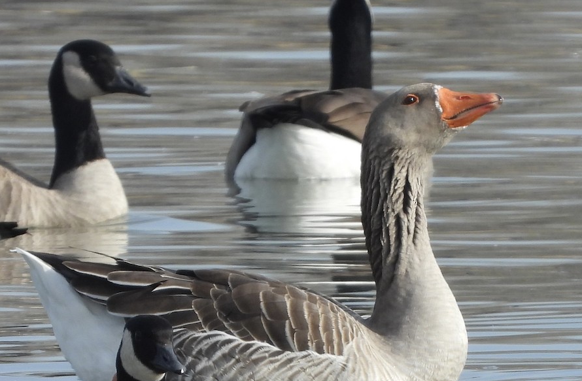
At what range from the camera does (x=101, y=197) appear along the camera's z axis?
28398 millimetres

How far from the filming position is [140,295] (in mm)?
17752

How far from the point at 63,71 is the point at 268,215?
238cm

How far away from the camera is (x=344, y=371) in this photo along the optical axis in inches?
696

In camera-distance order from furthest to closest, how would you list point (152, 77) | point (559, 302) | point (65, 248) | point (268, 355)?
point (152, 77) > point (65, 248) > point (559, 302) > point (268, 355)

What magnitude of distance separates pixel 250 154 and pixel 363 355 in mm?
14368

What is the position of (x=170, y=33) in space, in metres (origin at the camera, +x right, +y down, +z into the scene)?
(-1.59, -2.07, 47.14)

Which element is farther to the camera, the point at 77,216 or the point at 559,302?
the point at 77,216

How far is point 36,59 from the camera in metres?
43.0

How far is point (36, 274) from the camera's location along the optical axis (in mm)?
18302

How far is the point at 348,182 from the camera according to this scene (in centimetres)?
3287

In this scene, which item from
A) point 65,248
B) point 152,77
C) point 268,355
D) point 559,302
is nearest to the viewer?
point 268,355

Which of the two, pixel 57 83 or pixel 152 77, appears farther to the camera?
pixel 152 77

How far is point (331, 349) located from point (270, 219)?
10.7m

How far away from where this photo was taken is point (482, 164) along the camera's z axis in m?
32.3

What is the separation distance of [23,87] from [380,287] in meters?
21.0

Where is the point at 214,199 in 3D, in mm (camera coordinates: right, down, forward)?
(-649, 77, 30206)

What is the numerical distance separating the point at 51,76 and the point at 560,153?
5.23 meters

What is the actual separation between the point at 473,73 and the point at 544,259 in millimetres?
16514

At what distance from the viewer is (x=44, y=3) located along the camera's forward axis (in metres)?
51.4

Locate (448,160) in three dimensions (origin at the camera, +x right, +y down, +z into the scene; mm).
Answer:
(1482, -282, 33557)

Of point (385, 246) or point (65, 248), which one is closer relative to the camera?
point (385, 246)

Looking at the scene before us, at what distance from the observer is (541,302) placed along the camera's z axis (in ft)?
70.6
